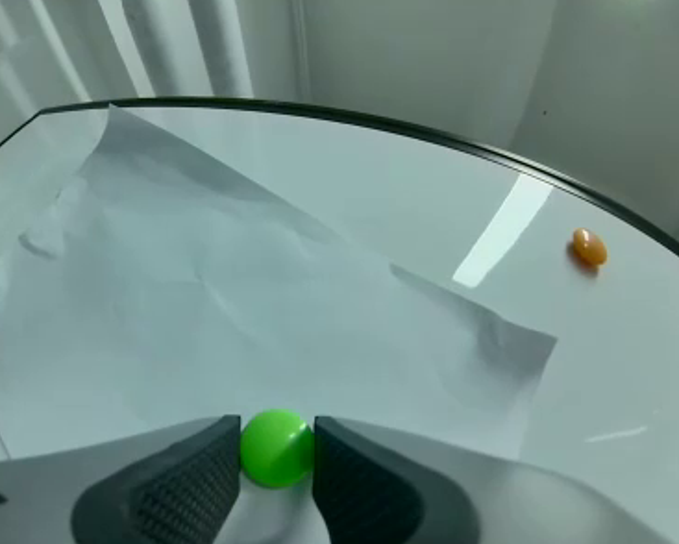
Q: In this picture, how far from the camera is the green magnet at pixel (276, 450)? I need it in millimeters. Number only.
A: 104
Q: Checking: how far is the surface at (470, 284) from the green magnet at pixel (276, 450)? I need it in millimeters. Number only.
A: 127
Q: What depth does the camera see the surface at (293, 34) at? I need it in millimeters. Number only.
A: 1307
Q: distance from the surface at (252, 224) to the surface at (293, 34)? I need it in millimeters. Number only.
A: 1762
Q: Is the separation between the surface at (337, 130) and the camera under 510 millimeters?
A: Yes.
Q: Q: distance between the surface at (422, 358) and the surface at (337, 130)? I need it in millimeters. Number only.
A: 190
